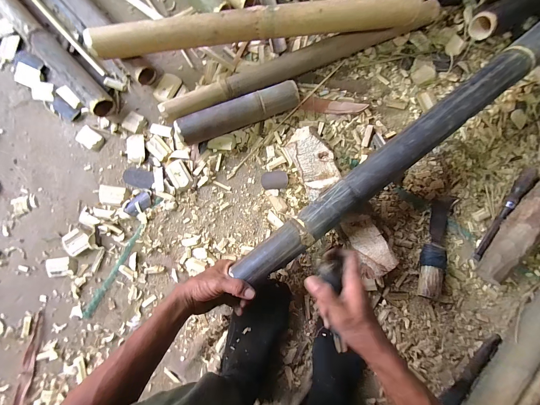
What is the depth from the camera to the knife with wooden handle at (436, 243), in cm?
52.7
